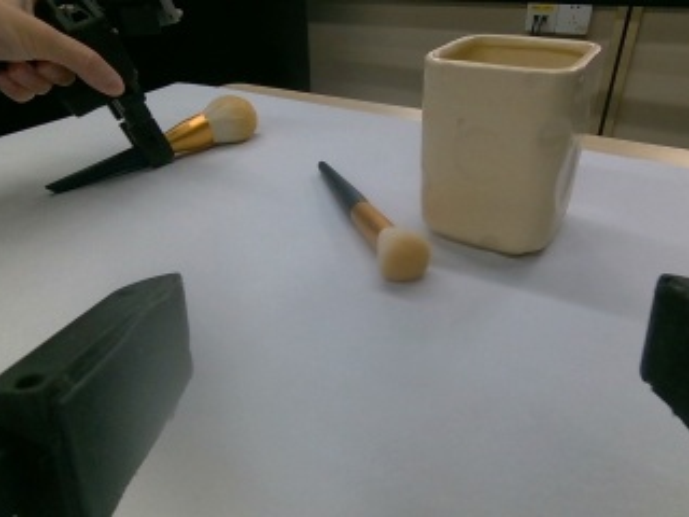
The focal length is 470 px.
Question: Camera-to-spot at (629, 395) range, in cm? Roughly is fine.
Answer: Looking through the camera, the spot at (629, 395) is about 19 centimetres away.

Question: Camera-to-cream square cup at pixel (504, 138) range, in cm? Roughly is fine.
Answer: Looking through the camera, the cream square cup at pixel (504, 138) is about 24 centimetres away.

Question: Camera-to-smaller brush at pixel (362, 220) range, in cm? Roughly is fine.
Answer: Looking through the camera, the smaller brush at pixel (362, 220) is about 30 centimetres away.

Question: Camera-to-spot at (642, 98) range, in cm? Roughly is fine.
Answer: Looking through the camera, the spot at (642, 98) is about 127 centimetres away.

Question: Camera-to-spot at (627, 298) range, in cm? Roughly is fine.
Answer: Looking through the camera, the spot at (627, 298) is about 24 centimetres away.

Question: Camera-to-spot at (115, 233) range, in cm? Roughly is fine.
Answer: Looking through the camera, the spot at (115, 233) is about 33 centimetres away.

